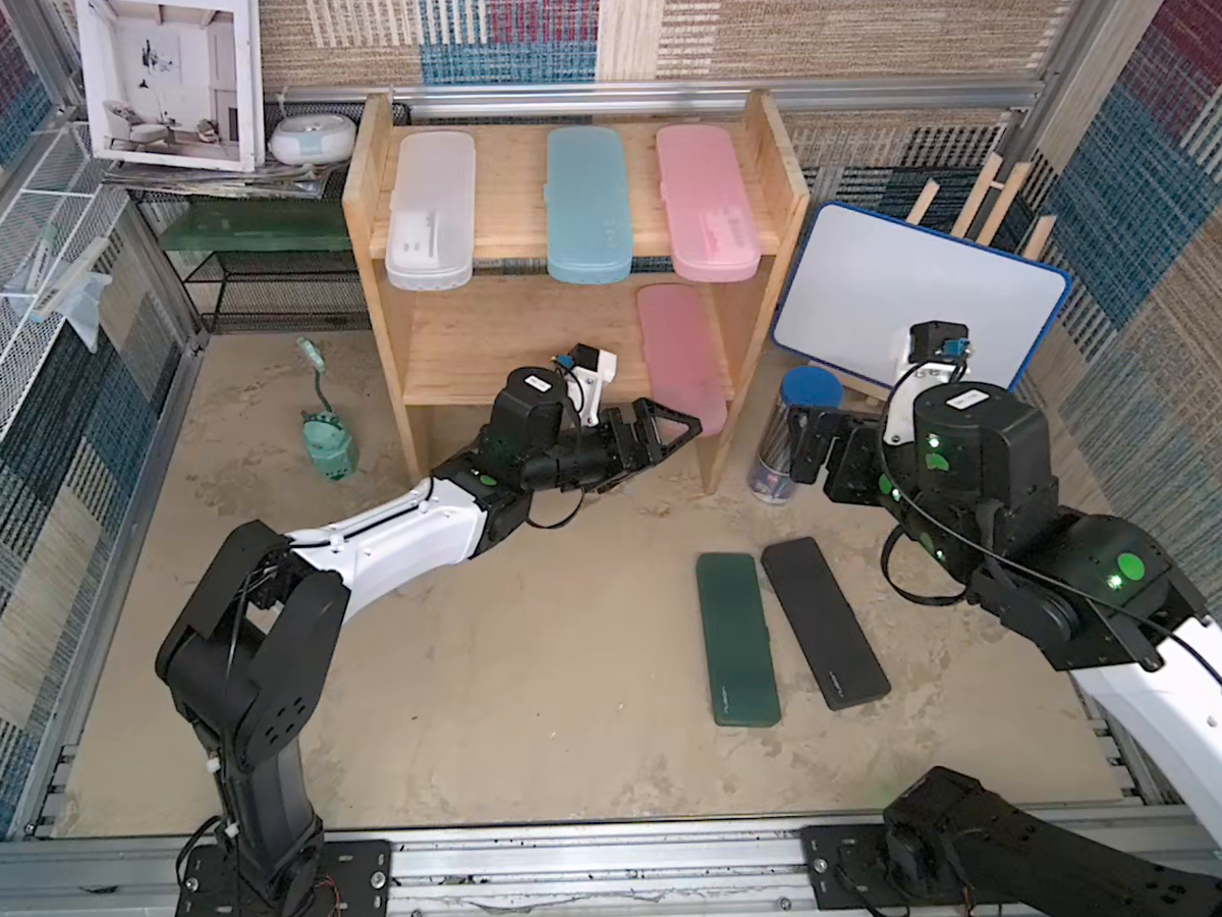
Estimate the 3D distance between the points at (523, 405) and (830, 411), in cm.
24.9
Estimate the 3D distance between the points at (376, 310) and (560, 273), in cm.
20.0
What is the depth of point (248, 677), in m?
0.49
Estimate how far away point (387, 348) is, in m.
0.80
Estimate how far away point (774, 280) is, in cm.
73.0
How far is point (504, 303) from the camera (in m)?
0.96
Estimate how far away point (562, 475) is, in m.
0.74
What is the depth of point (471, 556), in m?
0.67
